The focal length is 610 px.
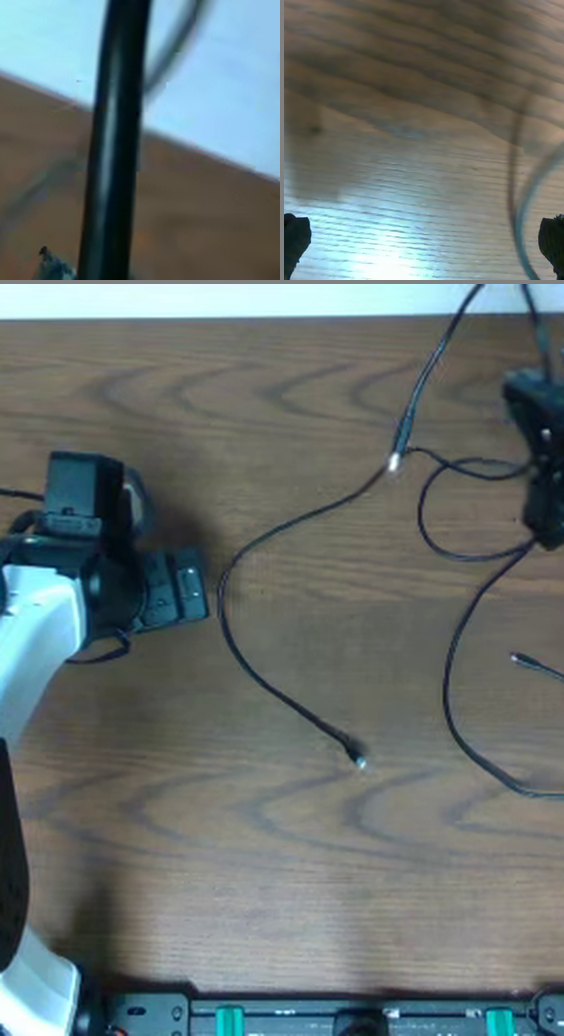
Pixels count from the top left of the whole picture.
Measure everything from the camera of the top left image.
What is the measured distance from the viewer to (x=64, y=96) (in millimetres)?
684

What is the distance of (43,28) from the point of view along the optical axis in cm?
63.0

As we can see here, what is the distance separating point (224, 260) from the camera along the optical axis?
0.55 m

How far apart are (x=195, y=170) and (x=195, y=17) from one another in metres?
0.16

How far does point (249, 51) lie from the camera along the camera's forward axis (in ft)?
1.73

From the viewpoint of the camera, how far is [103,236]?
0.07 m

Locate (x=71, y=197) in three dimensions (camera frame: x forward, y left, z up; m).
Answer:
(0.589, 0.067, -0.054)

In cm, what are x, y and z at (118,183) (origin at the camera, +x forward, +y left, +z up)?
(7.5, 0.3, -0.5)

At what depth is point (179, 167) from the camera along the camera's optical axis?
62.2cm

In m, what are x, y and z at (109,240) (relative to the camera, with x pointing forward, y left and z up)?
(0.074, 0.004, -0.012)

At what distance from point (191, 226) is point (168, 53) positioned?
0.528ft

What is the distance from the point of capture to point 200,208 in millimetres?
589

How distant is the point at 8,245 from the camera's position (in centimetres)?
54.7

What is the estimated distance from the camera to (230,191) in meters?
0.60
